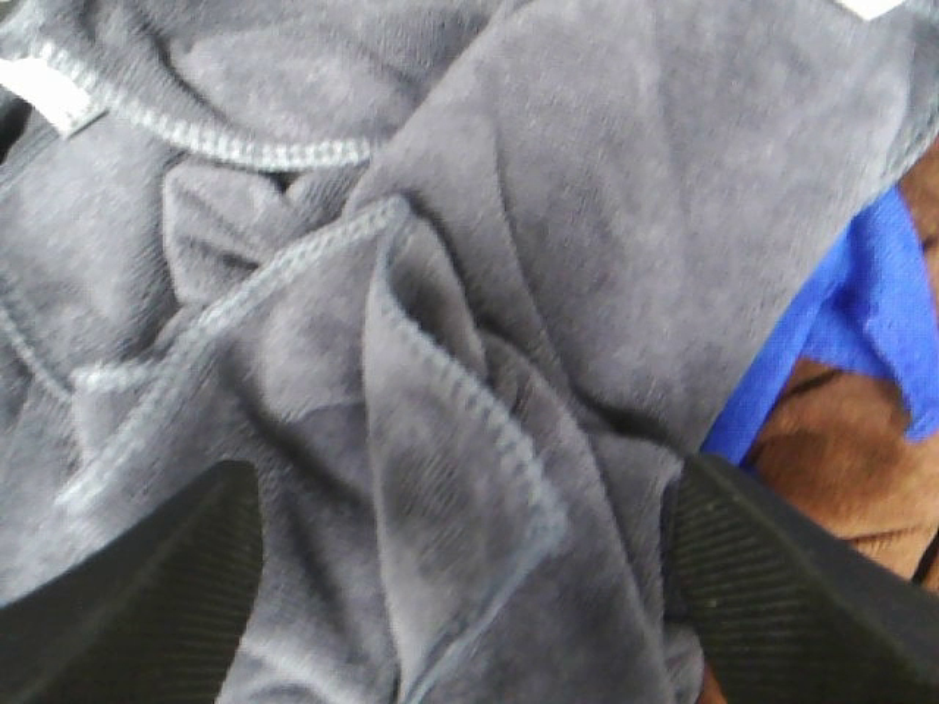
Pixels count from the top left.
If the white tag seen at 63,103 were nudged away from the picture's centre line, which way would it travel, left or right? Left.
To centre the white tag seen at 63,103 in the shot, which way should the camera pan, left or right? Left.
